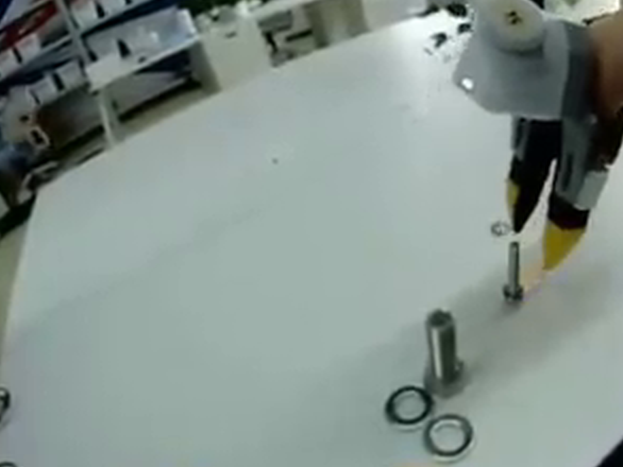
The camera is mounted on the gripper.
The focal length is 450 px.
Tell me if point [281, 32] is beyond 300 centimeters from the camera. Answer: Yep.
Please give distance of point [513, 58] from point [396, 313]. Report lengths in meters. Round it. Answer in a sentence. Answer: The segment joining point [513, 58] and point [396, 313] has a length of 0.23 meters.
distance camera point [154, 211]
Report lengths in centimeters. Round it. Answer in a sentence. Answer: From the lens, point [154, 211] is about 70 centimeters away.
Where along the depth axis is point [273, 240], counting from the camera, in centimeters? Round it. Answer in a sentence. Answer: Point [273, 240] lies at roughly 52 centimeters from the camera.
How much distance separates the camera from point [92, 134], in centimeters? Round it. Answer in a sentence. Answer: In this image, the depth of point [92, 134] is roughly 440 centimeters.
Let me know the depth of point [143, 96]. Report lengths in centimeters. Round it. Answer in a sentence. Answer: The range from the camera to point [143, 96] is 466 centimeters.
